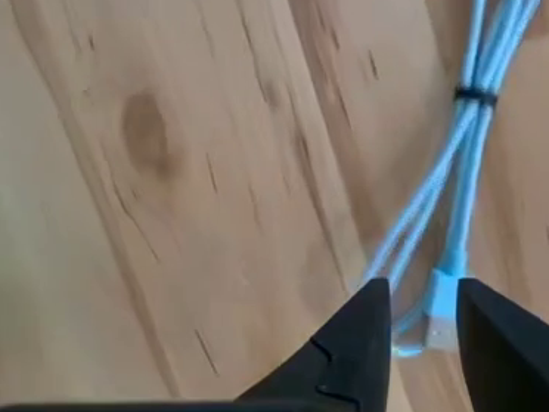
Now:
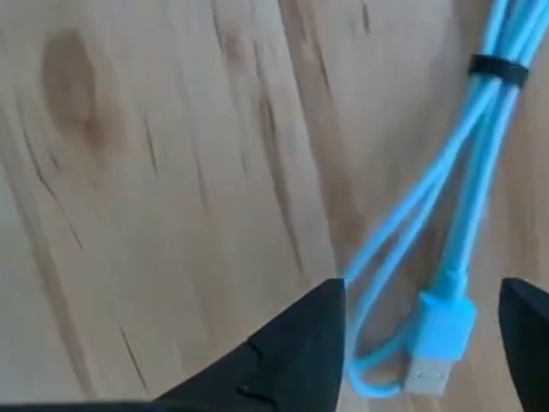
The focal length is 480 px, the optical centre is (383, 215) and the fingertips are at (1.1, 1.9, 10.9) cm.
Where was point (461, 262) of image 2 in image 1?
[461, 242]
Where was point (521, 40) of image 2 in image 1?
[491, 72]
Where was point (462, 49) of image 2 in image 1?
[447, 82]
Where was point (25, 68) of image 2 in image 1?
[109, 123]
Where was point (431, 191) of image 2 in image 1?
[432, 193]
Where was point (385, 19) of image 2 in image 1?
[387, 66]
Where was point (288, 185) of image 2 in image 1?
[322, 199]
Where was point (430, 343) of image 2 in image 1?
[443, 306]
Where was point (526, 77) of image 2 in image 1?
[497, 100]
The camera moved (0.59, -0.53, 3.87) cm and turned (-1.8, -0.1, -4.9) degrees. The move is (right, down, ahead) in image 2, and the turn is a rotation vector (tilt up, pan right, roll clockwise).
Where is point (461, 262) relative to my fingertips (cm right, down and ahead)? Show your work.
In image 1: (461, 242)
Lens distortion: small
With the camera's turn undone = (461, 242) rotated by (1.8, 0.1, 4.9) degrees = (460, 234)
Shift in y = 234 - 262 = -28 px
Pixels from centre = 234 - 215 = 19 px
Depth = (focal length × move down - pixels from centre × move ahead) / shift = (480 × (-0.53) - 19 × 3.87) / (-28) = (-254.4 - 73.53) / (-28) = -327.93 / (-28) = 11.7 cm
Right of the camera = (x - centre x) × depth / focal length = (461 - 383) × 11.7 / 480 = 1.9 cm
Down from the camera = (y - centre y) × depth / focal length = (262 - 215) × 11.7 / 480 = 1.1 cm
Offset = (right, down, depth) - fingertips = (1.9, 1.1, 11.7) - (1.1, 1.9, 10.9) = (0.8, -0.8, 0.8) cm
Between the fingers? maybe
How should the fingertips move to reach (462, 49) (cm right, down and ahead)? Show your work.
In image 1: (447, 82)
Lens distortion: small
With the camera's turn undone = (447, 82) rotated by (1.8, 0.1, 4.9) degrees = (460, 72)
Shift in y = 72 - 49 = 23 px
Pixels from centre = 72 - 215 = -143 px
Depth = (focal length × move down - pixels from centre × move ahead) / shift = (480 × (-0.53) - (-143) × 3.87) / 23 = (-254.4 - (-553.41)) / 23 = 299.01 / 23 = 13.0 cm
Right of the camera = (x - centre x) × depth / focal length = (462 - 383) × 13.0 / 480 = 2.1 cm
Down from the camera = (y - centre y) × depth / focal length = (49 - 215) × 13.0 / 480 = -4.5 cm
Offset = (right, down, depth) - fingertips = (2.1, -4.5, 13.0) - (1.1, 1.9, 10.9) = (1.0, -6.4, 2.1) cm
Between the fingers? no
